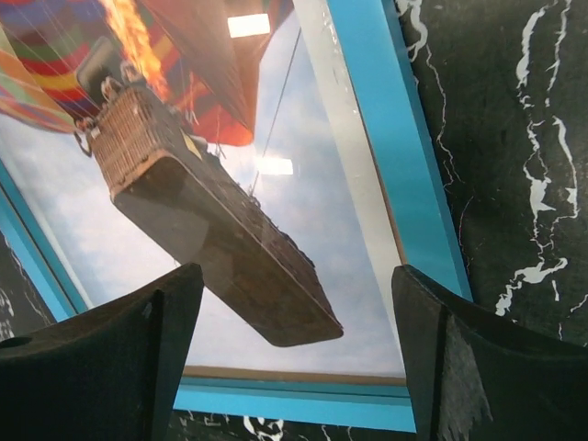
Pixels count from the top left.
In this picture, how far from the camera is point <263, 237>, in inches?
About 9.3 in
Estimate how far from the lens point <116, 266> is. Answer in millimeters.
About 317 mm
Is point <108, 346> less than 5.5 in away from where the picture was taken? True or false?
True
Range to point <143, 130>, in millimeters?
About 245 mm
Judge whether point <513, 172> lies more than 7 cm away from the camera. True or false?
True
